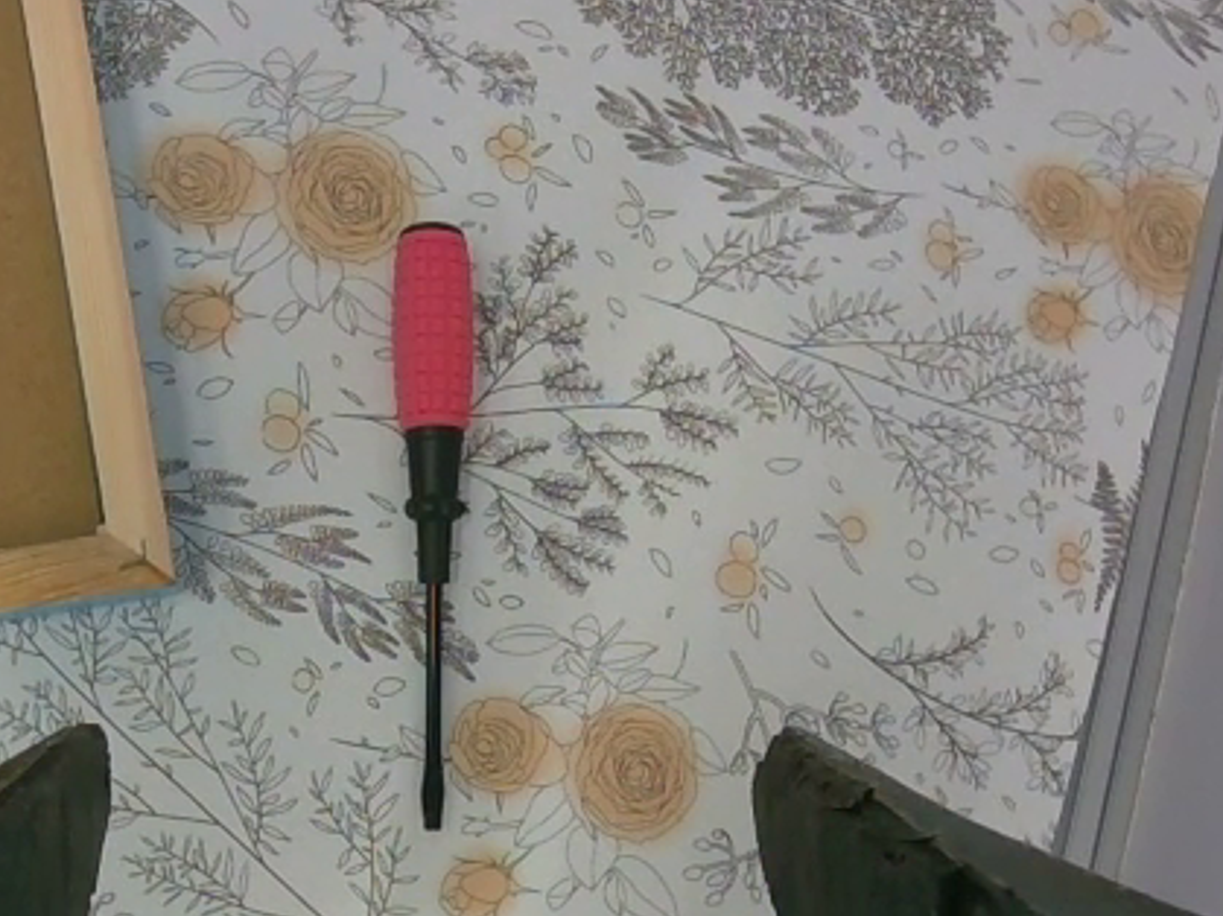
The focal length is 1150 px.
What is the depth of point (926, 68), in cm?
37.2
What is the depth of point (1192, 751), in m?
0.376
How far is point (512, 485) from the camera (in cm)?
32.6
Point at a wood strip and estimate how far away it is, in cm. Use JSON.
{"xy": [115, 339], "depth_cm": 28.5}
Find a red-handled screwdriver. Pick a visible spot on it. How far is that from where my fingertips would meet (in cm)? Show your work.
Where the fingertips would meet: at (428, 757), depth: about 14.9 cm
Red-handled screwdriver: at (433, 296), depth: about 30.3 cm
Ahead = object depth - fingertip depth = 30.3 - 14.9 = 15.4 cm
Right of the fingertips: about -0.1 cm
Down from the fingertips: about -10.4 cm
Straight-line distance = sqrt(ahead^2 + right^2 + down^2) = sqrt(15.4^2 + (-0.1)^2 + (-10.4)^2) = 18.6 cm
